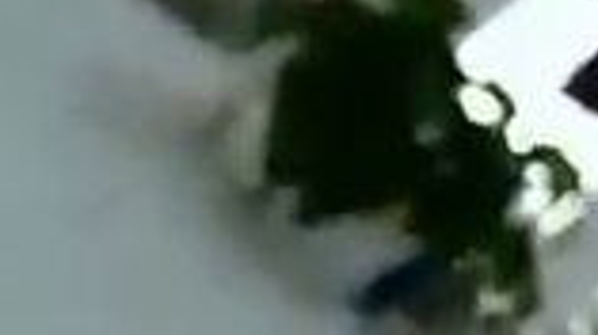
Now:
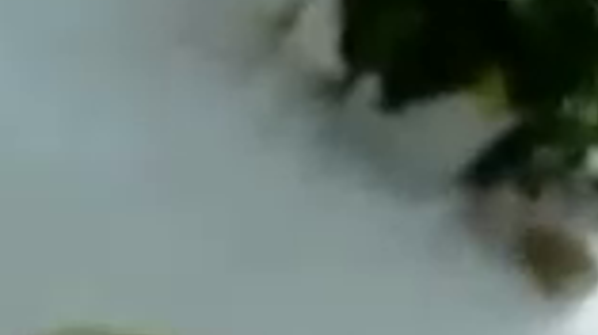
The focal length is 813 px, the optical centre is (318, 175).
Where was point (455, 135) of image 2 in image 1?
[357, 255]
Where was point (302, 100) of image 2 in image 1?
[221, 204]
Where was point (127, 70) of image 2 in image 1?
[70, 137]
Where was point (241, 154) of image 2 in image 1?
[160, 231]
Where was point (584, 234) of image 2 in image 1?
out of view
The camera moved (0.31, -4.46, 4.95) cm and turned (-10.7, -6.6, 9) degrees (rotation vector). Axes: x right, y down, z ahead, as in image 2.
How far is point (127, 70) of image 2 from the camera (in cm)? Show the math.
Same point in image 1: (70, 137)
Lens distortion: too large to triangulate
Depth ≈ 57.1 cm
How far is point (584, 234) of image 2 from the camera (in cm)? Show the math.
Same point in image 1: out of view, so can't triangulate
Depth ≈ 75.1 cm
